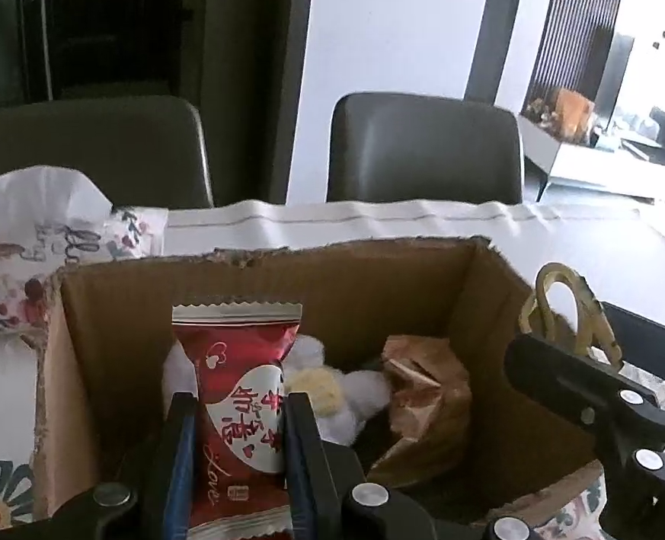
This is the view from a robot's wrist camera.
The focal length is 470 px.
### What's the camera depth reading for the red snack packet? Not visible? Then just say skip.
10.6cm

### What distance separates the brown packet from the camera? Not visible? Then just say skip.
22.6cm

